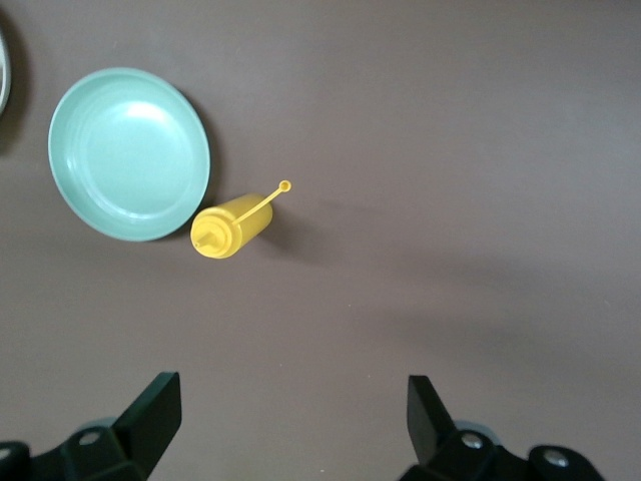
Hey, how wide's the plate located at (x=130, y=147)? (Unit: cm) 19.6 cm.
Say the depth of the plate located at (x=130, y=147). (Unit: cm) 47.4 cm.
